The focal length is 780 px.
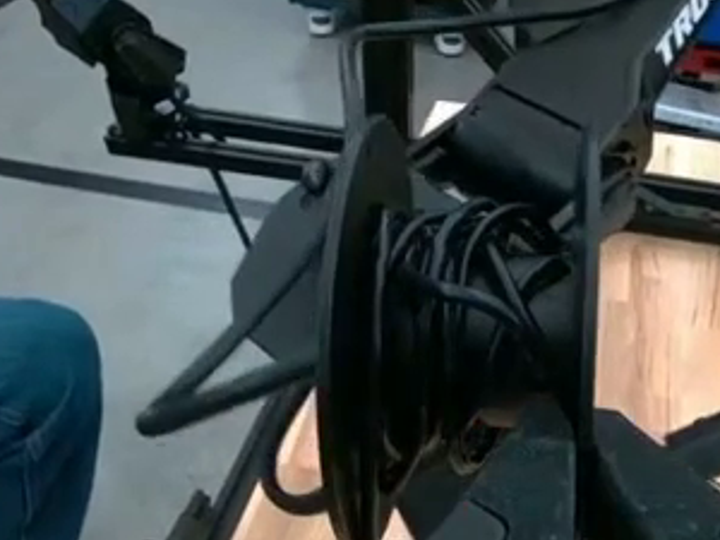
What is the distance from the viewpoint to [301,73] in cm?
250.6

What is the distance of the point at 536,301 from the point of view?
4.64 inches

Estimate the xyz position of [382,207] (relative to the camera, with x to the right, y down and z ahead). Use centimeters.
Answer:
(0.4, -1.0, 13.0)

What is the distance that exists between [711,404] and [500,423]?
0.47 metres

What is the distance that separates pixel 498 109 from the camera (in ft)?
1.04

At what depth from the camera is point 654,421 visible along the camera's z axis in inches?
20.55

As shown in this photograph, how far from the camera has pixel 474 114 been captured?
320mm

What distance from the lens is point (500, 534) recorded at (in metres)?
0.07

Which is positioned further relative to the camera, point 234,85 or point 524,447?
point 234,85

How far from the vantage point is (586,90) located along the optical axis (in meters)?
0.30

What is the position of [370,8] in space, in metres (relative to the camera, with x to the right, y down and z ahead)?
(0.012, -0.204, 0.624)

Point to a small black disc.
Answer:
(375,337)

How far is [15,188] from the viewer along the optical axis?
6.936 ft

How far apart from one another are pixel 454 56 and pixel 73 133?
3.812ft

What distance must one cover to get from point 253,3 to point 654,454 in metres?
3.01

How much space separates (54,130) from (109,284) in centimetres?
69.7

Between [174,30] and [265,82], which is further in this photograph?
[174,30]

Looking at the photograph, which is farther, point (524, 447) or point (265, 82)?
point (265, 82)
